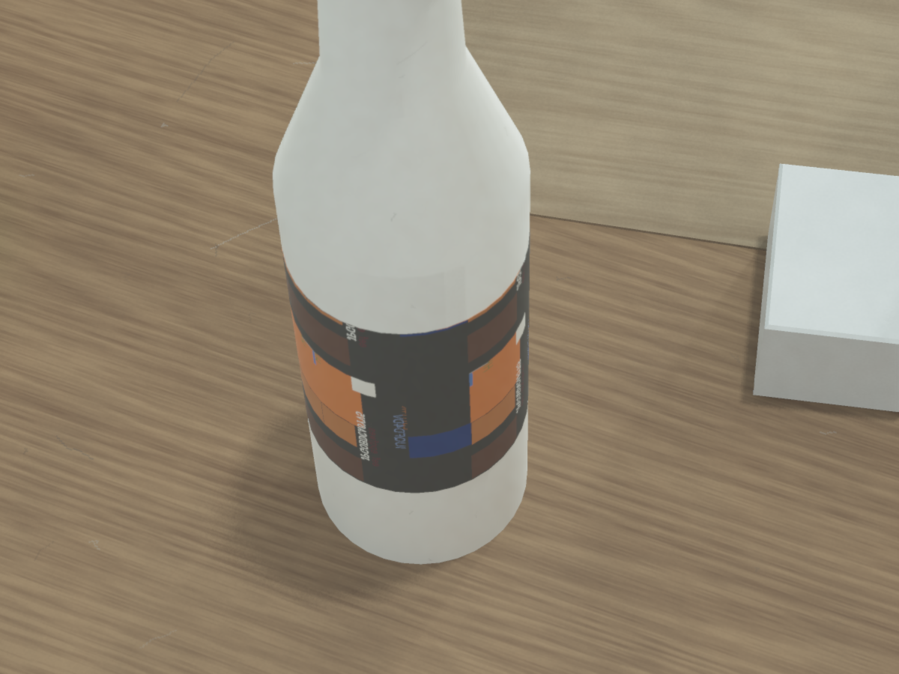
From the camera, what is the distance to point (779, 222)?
2.023 ft

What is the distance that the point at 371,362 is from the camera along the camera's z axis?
1.696 feet

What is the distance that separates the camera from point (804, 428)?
622 millimetres

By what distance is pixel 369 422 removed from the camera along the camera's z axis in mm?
541

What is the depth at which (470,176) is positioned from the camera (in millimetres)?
477

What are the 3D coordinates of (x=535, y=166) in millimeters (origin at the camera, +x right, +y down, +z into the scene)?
(27, -53, 676)

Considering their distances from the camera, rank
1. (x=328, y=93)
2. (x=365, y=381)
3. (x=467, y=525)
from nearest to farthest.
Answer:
(x=328, y=93)
(x=365, y=381)
(x=467, y=525)

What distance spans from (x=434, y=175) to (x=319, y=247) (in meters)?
0.034

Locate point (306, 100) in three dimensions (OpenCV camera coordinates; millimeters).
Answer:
(-32, -52, 478)

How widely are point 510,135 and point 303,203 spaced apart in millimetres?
50

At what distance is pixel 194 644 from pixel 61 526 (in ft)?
0.180

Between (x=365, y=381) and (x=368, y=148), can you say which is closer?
(x=368, y=148)

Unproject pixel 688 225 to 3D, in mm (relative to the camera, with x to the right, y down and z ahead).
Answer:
(73, -34, 662)

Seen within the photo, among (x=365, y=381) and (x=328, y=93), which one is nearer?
(x=328, y=93)

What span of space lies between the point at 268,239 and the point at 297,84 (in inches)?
2.46

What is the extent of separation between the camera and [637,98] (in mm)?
690

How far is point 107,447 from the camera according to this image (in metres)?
0.624

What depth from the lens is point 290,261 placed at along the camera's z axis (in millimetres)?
509

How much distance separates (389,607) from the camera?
59.3 cm

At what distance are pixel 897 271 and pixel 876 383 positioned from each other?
0.106 feet

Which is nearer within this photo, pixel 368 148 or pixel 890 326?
pixel 368 148

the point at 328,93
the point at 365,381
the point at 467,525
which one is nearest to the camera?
the point at 328,93

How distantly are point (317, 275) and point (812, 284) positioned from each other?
0.558 feet
